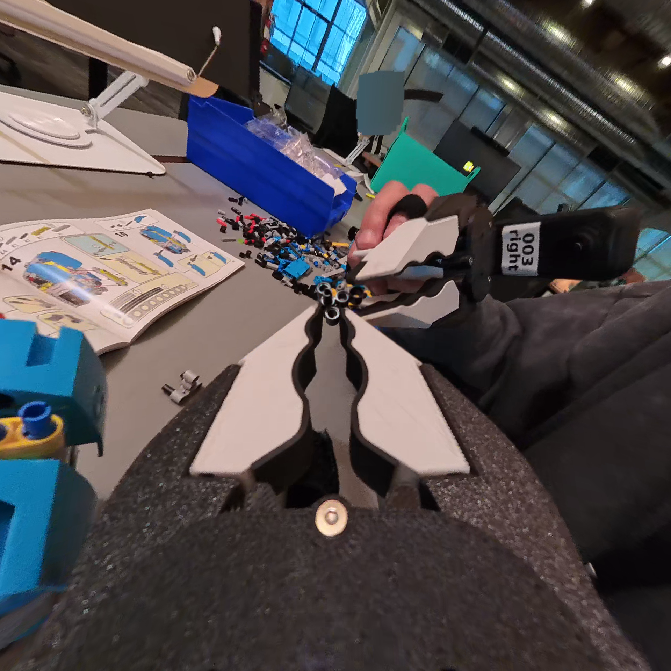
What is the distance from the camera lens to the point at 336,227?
67.1 cm

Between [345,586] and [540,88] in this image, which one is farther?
[540,88]

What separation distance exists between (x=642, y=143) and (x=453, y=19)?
330.9cm

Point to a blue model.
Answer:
[40, 399]

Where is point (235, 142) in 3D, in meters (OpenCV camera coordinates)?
(-0.168, -0.322, 0.471)

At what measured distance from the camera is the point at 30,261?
20.7 cm

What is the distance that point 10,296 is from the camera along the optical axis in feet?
0.585

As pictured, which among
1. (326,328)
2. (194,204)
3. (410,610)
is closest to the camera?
(410,610)

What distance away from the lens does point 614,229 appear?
0.165 meters

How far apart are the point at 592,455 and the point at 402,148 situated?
137.2 centimetres

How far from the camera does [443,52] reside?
16.043ft

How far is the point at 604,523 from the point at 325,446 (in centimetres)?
23.7

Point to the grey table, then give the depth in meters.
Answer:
[217,326], 0.269 meters

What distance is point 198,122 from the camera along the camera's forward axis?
0.468 m

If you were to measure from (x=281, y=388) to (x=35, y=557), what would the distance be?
5.8 cm

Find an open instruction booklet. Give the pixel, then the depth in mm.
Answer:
(109,268), 235 mm

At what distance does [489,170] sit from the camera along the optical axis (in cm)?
480.8

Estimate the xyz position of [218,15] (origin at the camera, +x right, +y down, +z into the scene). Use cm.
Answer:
(-15.3, -42.0, 36.9)

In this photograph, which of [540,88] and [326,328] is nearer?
[326,328]

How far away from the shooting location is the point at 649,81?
3396 mm

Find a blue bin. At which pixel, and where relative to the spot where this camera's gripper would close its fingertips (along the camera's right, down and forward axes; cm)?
[261, 163], offset (-12.6, -27.7, 32.5)
